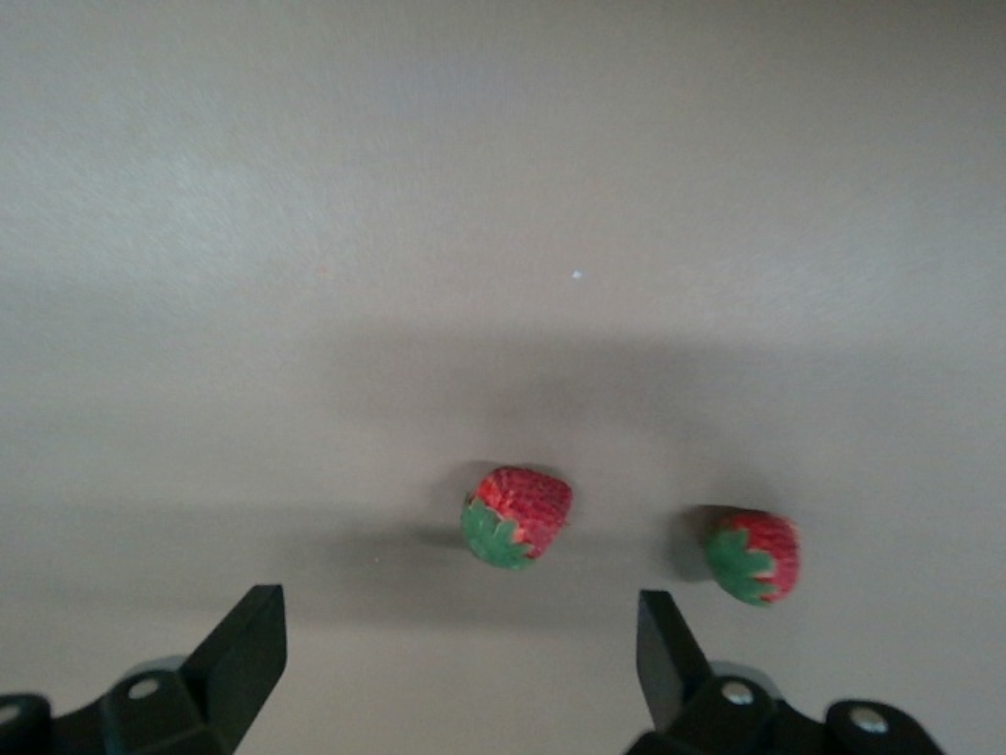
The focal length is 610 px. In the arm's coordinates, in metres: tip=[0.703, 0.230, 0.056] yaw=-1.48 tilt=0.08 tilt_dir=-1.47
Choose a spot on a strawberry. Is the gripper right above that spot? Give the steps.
Strawberry: pixel (514, 511)
Where the gripper would land: (463, 530)
Offset right in the image ≈ 0.016 m
Offset up in the image ≈ 0.017 m
Image right, in the arm's axes = (cos(yaw), sin(yaw)) = (cos(-1.48), sin(-1.48)) = (0.091, -0.996)
Image up, in the arm's axes = (-sin(yaw), cos(yaw)) = (0.996, 0.091)
Move = offset right × image right + offset up × image up = 0.016 × (0.091, -0.996) + 0.017 × (0.996, 0.091) = (0.018, -0.014) m
Target = tip + move = (0.703, 0.230) + (0.018, -0.014) = (0.721, 0.216) m
Distance to move = √(0.018² + (-0.014)²) = 0.023 m
Lined up (within 0.02 m)? 0.023 ≥ 0.02, so no
